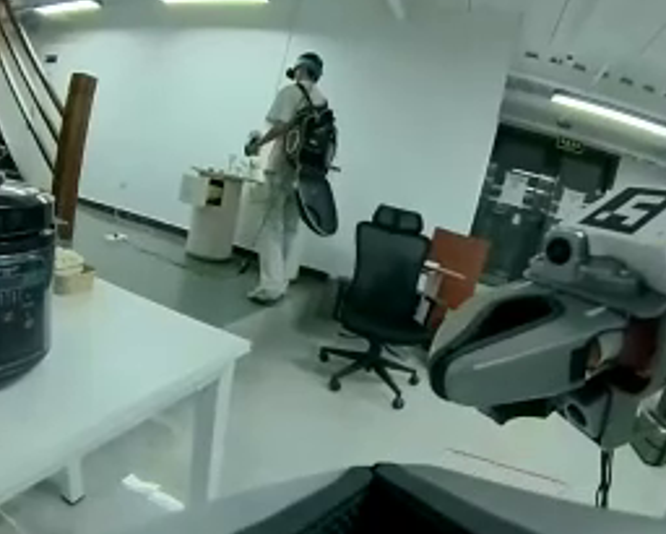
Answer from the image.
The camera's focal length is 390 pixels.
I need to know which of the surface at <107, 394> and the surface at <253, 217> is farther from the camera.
The surface at <253, 217>.
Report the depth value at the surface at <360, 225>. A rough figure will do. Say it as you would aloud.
Two hundred sixty-three centimetres.
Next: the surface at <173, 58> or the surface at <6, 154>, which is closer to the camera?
The surface at <6, 154>.
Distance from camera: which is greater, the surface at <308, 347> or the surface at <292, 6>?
The surface at <292, 6>.
